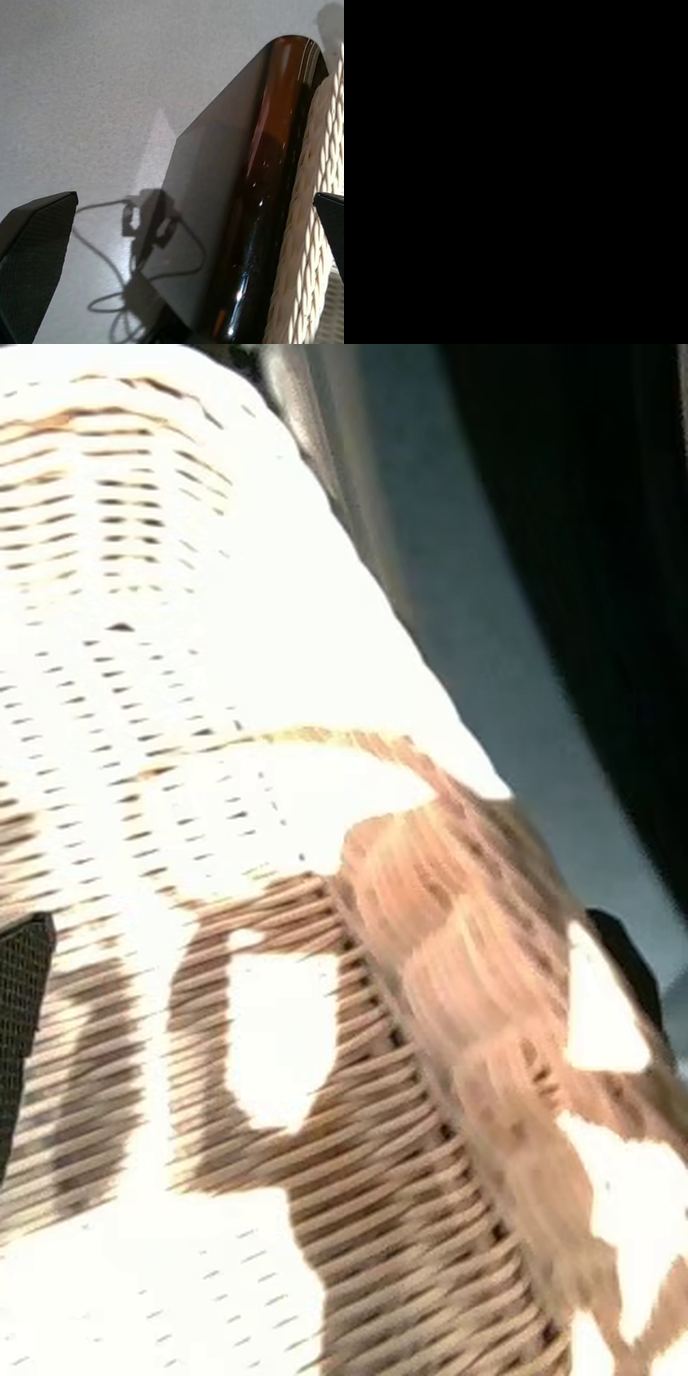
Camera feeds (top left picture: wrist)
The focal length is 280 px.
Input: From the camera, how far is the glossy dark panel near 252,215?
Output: 0.224 m.
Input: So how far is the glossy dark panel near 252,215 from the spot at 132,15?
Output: 0.628 m.
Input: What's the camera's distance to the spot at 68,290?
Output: 0.545 m.
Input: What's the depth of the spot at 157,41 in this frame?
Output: 0.660 m.
